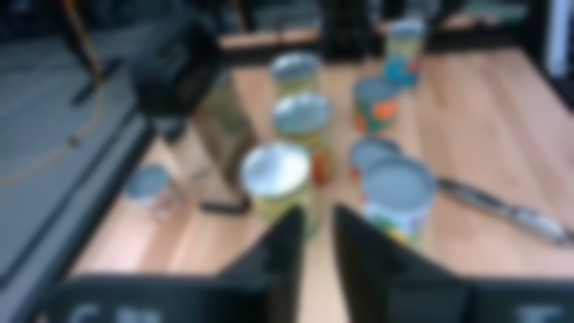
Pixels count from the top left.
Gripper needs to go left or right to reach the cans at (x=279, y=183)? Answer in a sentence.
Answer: The answer is left.
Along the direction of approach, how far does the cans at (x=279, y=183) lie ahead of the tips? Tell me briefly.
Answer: 14.4 centimeters from the fingertips.
